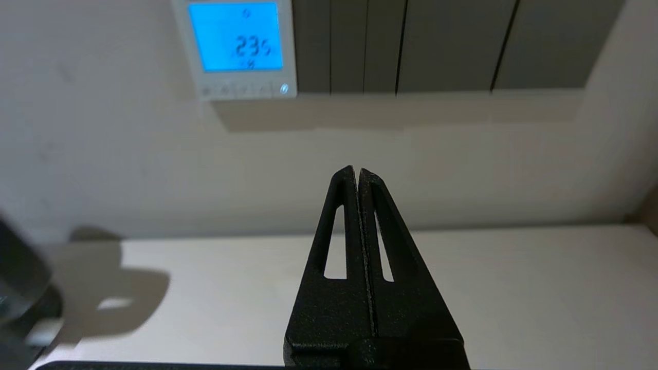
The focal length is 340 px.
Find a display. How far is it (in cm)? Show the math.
Position in the image: (234, 26)
Endpoints: (195, 38), (279, 35)
Apparent size = √((279 − 195)² + (38 − 35)²) = 84 px
Actual size ≈ 6.6 cm
Distance = focal length × actual size ÷ apparent size = 340 × 6.6 ÷ 84 = 26.7 cm
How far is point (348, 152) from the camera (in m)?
0.357
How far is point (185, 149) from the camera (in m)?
0.349
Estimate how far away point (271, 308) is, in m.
0.334
